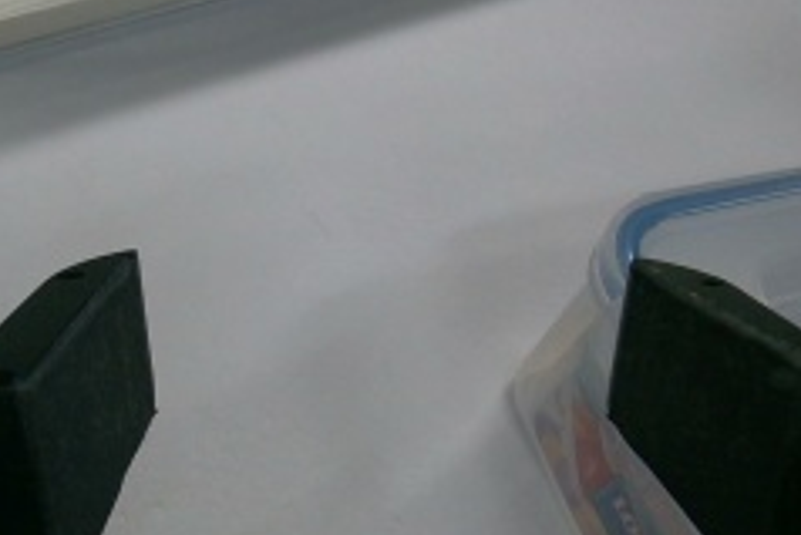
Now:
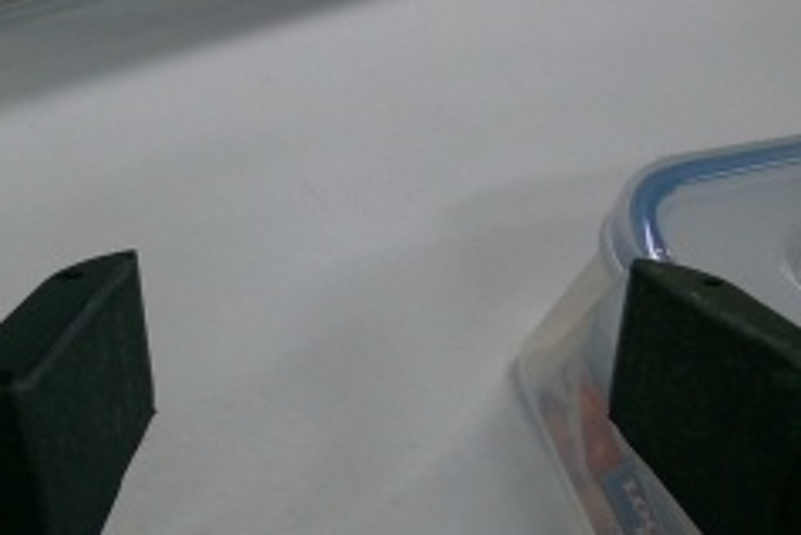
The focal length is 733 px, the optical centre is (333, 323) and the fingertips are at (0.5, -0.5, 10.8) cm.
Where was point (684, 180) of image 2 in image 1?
[671, 213]
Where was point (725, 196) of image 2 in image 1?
[709, 229]
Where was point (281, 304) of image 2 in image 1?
[283, 327]
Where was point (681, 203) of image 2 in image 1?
[665, 236]
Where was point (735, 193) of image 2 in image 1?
[713, 229]
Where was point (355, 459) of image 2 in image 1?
[355, 476]
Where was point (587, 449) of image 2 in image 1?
[579, 468]
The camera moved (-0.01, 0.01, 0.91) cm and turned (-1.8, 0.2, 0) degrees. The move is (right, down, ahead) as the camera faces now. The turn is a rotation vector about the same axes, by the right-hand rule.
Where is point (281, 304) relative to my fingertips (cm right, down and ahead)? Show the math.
Match in image 1: (283, 327)
Lens distortion: small
Corrected for the turn = (283, 327) rotated by (1.8, -0.2, 0) degrees = (280, 304)
Parallax in x = 280 - 281 = -1 px, too small to triangulate
Estimated depth ≈ 19.0 cm
Right of the camera = (x - centre x) · depth / focal length = (281 - 333) · 19.0 / 733 = -1.3 cm
Down from the camera = (y - centre y) · depth / focal length = (304 - 323) · 19.0 / 733 = -0.5 cm
Offset = (right, down, depth) - fingertips = (-1.3, -0.5, 19.0) - (0.5, -0.5, 10.8) = (-1.8, 0.0, 8.2) cm
If I closed now, would that point be between the fingertips? no
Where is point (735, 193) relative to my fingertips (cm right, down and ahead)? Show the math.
Match in image 1: (713, 229)
Lens distortion: small
Corrected for the turn = (713, 229) rotated by (1.8, -0.2, 0) degrees = (711, 206)
Parallax in x = 711 - 735 = -24 px
Pixels from centre = 711 - 333 = 378 px
Depth = (focal length · move right - pixels from centre · move ahead) / parallax = (733 · (-0.01) - 378 · 0.91) / (-24) = (-7.33 - 343.98) / (-24) = -351.31 / (-24) = 14.6 cm
Right of the camera = (x - centre x) · depth / focal length = (735 - 333) · 14.6 / 733 = 8.0 cm
Down from the camera = (y - centre y) · depth / focal length = (193 - 323) · 14.6 / 733 = -2.6 cm
Offset = (right, down, depth) - fingertips = (8.0, -2.6, 14.6) - (0.5, -0.5, 10.8) = (7.5, -2.1, 3.8) cm
If I closed now, would that point be between the fingertips? no
